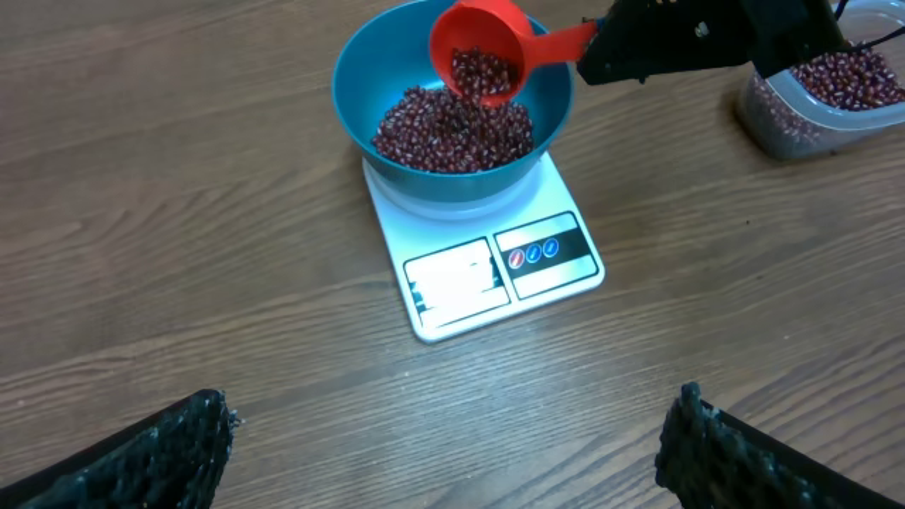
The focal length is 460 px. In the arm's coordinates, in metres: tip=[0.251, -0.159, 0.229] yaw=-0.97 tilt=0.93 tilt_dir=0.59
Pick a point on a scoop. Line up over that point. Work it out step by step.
Scoop: pixel (484, 44)
Where the gripper would land: (444, 466)
Offset right in the image ≈ 0.019 m
Offset up in the image ≈ 0.224 m
Image right, in the arm's axes = (cos(yaw), sin(yaw)) = (cos(-0.97), sin(-0.97)) = (0.565, -0.825)
Image up, in the arm's axes = (-sin(yaw), cos(yaw)) = (0.825, 0.565)
Move = offset right · image right + offset up · image up = 0.019 · (0.565, -0.825) + 0.224 · (0.825, 0.565) = (0.196, 0.111) m
New position = tip + move = (0.251, -0.159) + (0.196, 0.111) = (0.447, -0.048) m
Length of the move = √(0.196² + 0.111²) = 0.225 m
Lined up to begin with (within 0.02 m)? 0.225 ≥ 0.02, so no
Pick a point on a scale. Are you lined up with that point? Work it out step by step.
Scale: pixel (480, 269)
Where the gripper would land: (444, 466)
Offset right in the image ≈ 0.024 m
Offset up in the image ≈ 0.135 m
Image right, in the arm's axes = (cos(yaw), sin(yaw)) = (cos(-0.97), sin(-0.97)) = (0.565, -0.825)
Image up, in the arm's axes = (-sin(yaw), cos(yaw)) = (0.825, 0.565)
Move = offset right · image right + offset up · image up = 0.024 · (0.565, -0.825) + 0.135 · (0.825, 0.565) = (0.125, 0.056) m
New position = tip + move = (0.251, -0.159) + (0.125, 0.056) = (0.376, -0.103) m
Length of the move = √(0.125² + 0.056²) = 0.137 m
Lined up (within 0.02 m)? 0.137 ≥ 0.02, so no
